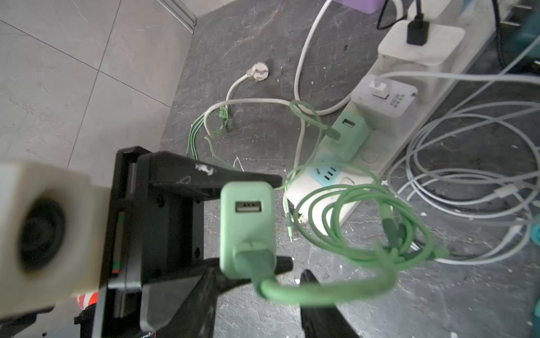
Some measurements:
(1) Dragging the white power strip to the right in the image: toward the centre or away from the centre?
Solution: away from the centre
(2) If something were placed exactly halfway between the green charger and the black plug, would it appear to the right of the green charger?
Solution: yes
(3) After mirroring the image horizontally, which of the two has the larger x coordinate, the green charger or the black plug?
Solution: the green charger
